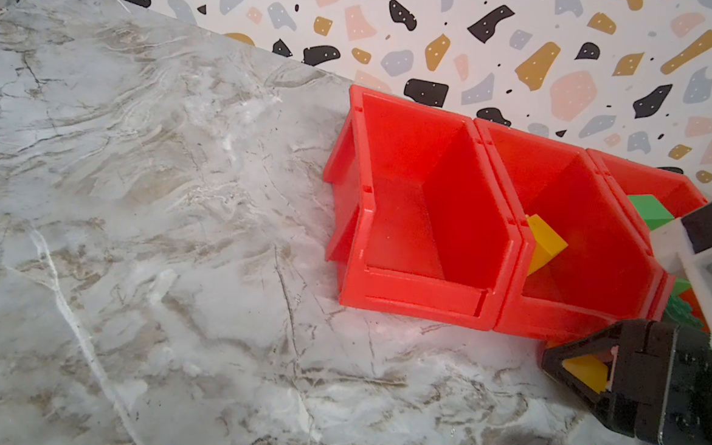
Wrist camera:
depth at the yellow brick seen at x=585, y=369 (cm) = 35.2
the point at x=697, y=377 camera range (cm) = 27.1
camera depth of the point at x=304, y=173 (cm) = 39.8
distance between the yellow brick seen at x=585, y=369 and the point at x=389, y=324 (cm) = 15.3
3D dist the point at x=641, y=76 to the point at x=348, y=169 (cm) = 42.9
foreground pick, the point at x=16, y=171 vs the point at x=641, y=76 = point at x=16, y=171
